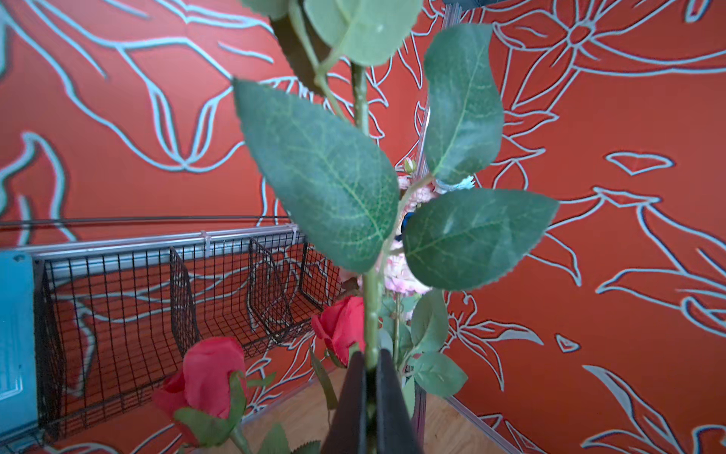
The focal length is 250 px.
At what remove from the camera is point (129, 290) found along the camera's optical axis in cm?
35.7

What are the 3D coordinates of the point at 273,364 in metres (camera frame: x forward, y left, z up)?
(0.580, 0.219, -0.313)

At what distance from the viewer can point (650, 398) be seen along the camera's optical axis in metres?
0.469

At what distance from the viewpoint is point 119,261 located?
31.9 centimetres

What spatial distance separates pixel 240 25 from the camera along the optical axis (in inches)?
14.26

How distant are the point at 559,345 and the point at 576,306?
0.095 metres

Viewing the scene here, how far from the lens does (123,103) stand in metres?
0.304

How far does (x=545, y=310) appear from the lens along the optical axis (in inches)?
22.65

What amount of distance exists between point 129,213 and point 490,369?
0.808 m

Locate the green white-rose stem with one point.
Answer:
[369, 310]

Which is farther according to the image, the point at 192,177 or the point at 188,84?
the point at 192,177

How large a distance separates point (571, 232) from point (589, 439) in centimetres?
40.8

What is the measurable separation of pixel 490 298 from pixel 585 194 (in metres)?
0.304

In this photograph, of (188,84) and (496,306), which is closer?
(188,84)

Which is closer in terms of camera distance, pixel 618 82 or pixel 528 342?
pixel 618 82

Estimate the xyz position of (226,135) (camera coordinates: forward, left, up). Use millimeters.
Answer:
(388, 218, 118)

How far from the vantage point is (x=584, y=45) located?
0.505 metres

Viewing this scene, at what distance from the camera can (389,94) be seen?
0.605 meters
